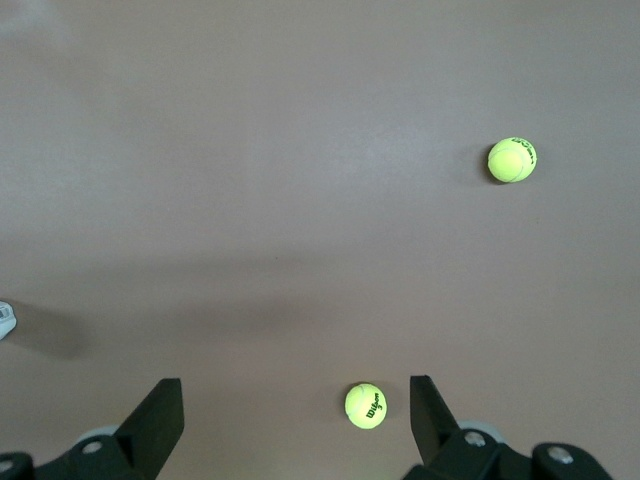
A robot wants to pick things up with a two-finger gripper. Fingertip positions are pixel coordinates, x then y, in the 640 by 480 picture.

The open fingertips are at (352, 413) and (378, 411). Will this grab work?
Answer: No

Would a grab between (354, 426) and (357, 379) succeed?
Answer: Yes

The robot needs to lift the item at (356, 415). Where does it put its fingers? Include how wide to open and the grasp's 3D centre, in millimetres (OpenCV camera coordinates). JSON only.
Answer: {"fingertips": [[339, 407], [390, 399]], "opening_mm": 85, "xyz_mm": [70, 267, 635]}

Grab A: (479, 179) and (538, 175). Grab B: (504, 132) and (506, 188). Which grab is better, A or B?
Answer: B

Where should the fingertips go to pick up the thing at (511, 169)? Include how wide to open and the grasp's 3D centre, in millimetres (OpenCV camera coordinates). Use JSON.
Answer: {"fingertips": [[506, 132], [511, 188]], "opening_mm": 85, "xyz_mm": [282, -122, 582]}

